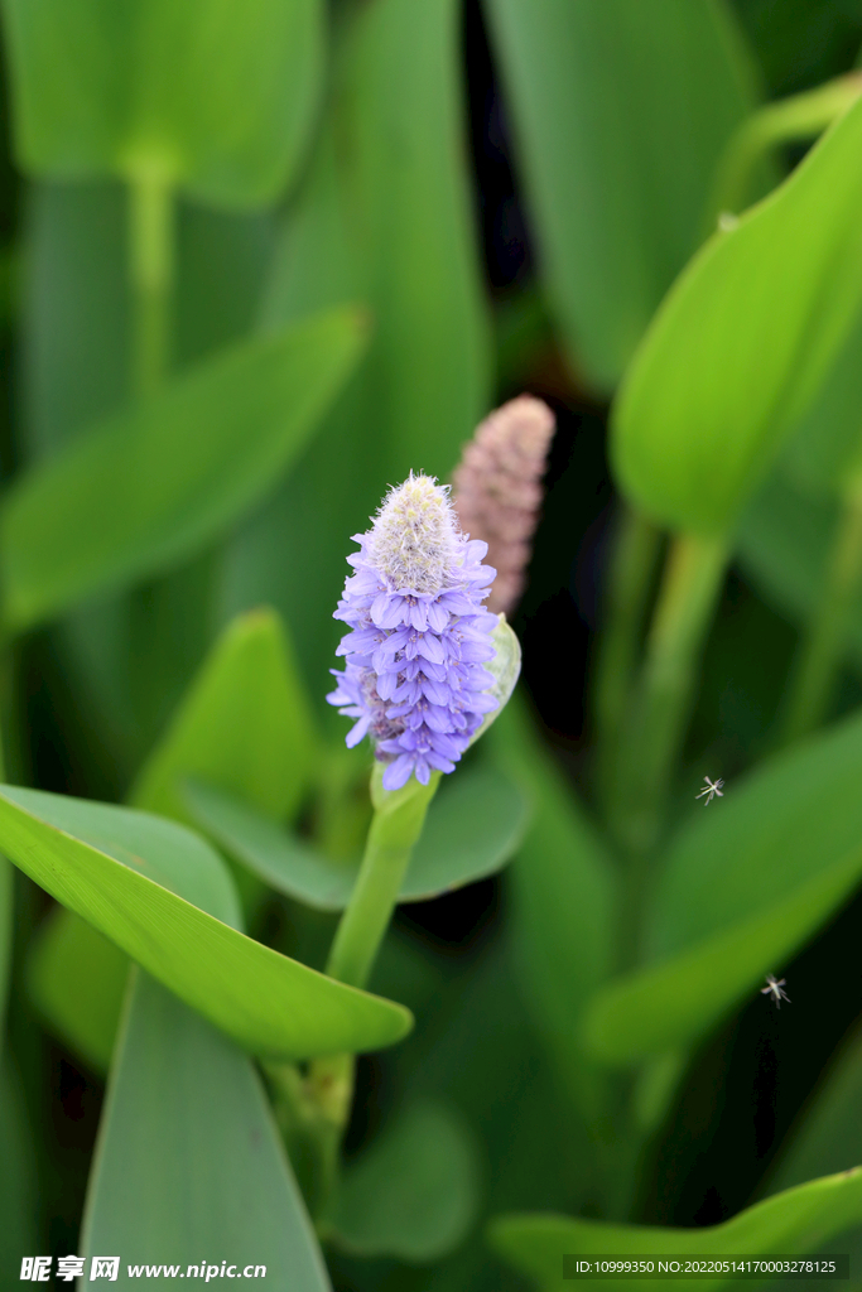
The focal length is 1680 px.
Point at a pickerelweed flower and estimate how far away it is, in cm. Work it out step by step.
Location: (415, 635)
Edge pixels: (399, 787), (420, 477)
Size in pixels = sqrt((420 - 399)**2 + (787 - 477)**2) = 311 px
True size ~ 5.9 cm
Depth = focal length * true size / size in pixels = 1680 * 5.9 / 311 = 31.9 cm
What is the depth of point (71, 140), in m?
0.551
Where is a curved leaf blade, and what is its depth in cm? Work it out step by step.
Location: (436, 858)
Edge pixels: (201, 827), (521, 835)
Size in pixels = sqrt((521 - 201)**2 + (835 - 827)**2) = 320 px
True size ~ 8.1 cm
Depth = focal length * true size / size in pixels = 1680 * 8.1 / 320 = 42.5 cm
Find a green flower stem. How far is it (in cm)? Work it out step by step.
Location: (364, 949)
Edge pixels: (321, 1208), (410, 782)
Size in pixels = sqrt((410 - 321)**2 + (1208 - 782)**2) = 435 px
True size ~ 9.5 cm
Depth = focal length * true size / size in pixels = 1680 * 9.5 / 435 = 36.7 cm
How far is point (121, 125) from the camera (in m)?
0.552
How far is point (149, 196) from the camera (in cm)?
57.6
